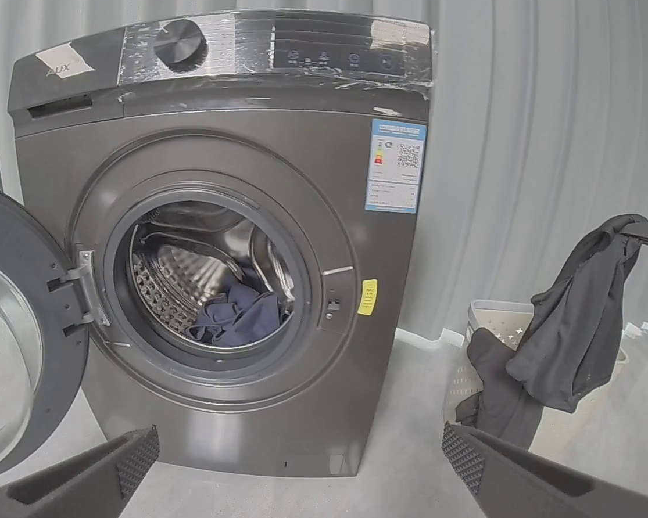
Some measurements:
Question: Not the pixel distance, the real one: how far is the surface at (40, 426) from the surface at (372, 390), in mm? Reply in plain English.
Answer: Estimated: 565 millimetres.

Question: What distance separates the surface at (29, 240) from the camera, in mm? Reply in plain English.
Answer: 291 millimetres, roughly.

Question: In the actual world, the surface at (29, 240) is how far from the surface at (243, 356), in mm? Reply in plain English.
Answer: Around 384 millimetres, point to point.

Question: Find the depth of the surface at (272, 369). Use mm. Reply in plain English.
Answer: That's 463 millimetres.

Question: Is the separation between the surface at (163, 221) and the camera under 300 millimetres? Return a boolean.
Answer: False

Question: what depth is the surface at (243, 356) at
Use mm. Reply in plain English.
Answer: It's roughly 506 millimetres from the lens.

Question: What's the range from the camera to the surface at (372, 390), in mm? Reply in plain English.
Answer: The camera is 489 millimetres from the surface at (372, 390).

